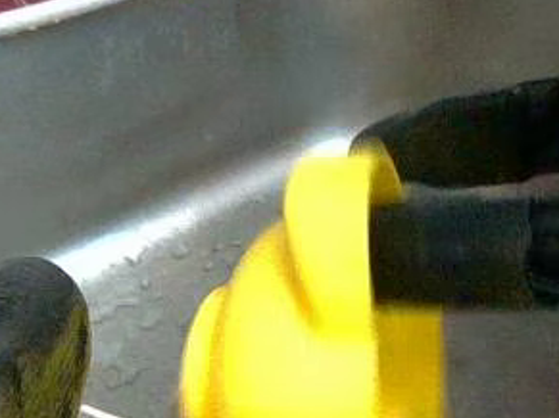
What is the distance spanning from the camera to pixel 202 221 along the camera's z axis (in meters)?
0.452

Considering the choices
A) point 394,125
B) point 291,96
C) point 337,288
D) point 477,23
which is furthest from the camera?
point 291,96

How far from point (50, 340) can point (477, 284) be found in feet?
0.326

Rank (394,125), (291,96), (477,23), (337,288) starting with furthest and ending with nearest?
1. (291,96)
2. (477,23)
3. (394,125)
4. (337,288)

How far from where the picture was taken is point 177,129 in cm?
42.7

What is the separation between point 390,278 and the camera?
0.541 ft

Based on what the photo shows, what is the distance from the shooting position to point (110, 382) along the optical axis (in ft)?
1.234

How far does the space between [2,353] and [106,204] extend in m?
0.355

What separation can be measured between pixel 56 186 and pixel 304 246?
0.274 meters

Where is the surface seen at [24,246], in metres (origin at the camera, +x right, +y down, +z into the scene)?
(-0.135, 0.020, 0.408)

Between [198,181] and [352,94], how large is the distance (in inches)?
4.06

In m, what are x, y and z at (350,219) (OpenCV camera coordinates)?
(0.014, 0.002, 0.159)

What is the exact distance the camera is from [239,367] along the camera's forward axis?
0.519 feet

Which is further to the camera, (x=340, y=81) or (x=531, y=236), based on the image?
(x=340, y=81)

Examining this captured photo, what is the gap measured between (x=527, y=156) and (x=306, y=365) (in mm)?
107

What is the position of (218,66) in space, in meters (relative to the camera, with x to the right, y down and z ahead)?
(-0.033, -0.076, 0.421)

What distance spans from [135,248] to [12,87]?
114 mm

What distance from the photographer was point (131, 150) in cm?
41.8

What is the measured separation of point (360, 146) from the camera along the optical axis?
0.816ft

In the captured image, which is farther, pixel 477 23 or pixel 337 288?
pixel 477 23

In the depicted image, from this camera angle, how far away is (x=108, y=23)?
378 millimetres

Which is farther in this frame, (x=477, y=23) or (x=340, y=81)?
(x=340, y=81)

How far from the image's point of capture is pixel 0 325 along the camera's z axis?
3.25 inches
